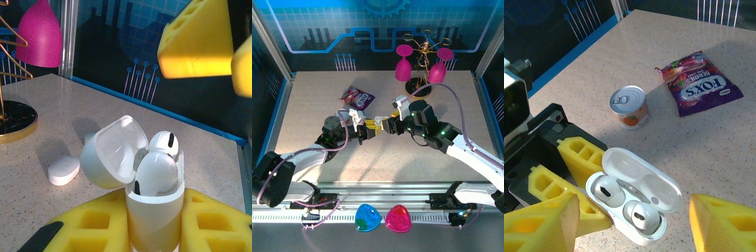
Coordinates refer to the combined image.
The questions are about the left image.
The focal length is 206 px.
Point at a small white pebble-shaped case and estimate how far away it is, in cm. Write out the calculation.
Position in the image: (64, 170)
Edge pixels: (57, 159), (71, 180)
Apparent span = √((71 − 57)² + (180 − 159)²) = 25 px
Actual span ≈ 4.4 cm
Distance from the camera = focal length × actual span ÷ apparent span = 206 × 4.4 ÷ 25 = 36.3 cm
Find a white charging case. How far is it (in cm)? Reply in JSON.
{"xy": [155, 216], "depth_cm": 6.6}
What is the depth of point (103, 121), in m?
0.559
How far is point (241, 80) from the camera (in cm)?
6.9
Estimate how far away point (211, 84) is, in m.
0.674
